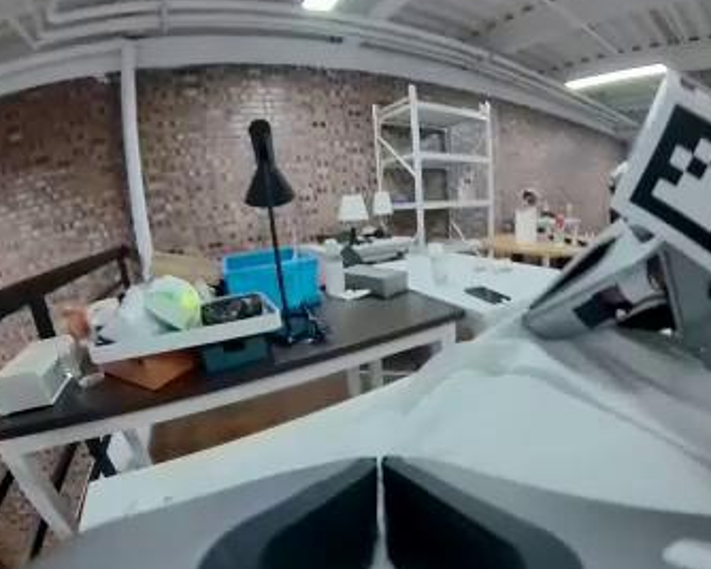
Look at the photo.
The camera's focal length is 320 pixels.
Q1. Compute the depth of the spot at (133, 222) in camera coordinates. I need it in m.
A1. approx. 2.282 m

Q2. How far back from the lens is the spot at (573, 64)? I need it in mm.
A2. approx. 3533 mm

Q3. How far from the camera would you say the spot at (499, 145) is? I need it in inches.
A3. approx. 149.1 in

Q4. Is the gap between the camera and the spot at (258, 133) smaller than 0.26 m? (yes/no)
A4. no

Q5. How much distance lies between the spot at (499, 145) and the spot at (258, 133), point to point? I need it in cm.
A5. approx. 406.2 cm

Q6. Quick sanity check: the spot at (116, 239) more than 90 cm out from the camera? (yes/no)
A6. yes

